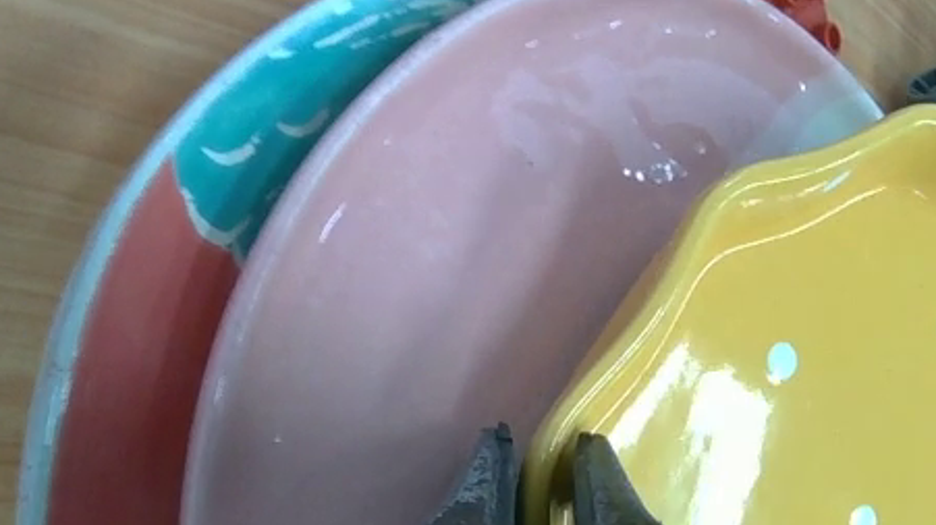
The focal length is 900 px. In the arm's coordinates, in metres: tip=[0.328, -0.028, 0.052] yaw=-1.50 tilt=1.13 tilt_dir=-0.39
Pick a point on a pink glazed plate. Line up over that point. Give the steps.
Pink glazed plate: pixel (449, 254)
Where the gripper would land: (391, 438)
Offset right in the image ~ -0.014 m, ignoring height (the point only appears right of the landing spot because of the viewpoint)
Offset up in the image ~ 0.032 m
Image right, in the arm's axes = (cos(yaw), sin(yaw)) = (cos(-1.50), sin(-1.50)) = (0.071, -0.997)
Image up, in the arm's axes = (-sin(yaw), cos(yaw)) = (0.997, 0.071)
Move = offset right * image right + offset up * image up = -0.014 * (0.071, -0.997) + 0.032 * (0.997, 0.071) = (0.031, 0.016) m
Target = tip + move = (0.328, -0.028) + (0.031, 0.016) = (0.359, -0.012) m
Distance to move = sqrt(0.031**2 + 0.016**2) = 0.035 m
Already lined up (within 0.02 m)? 0.035 >= 0.02, so no
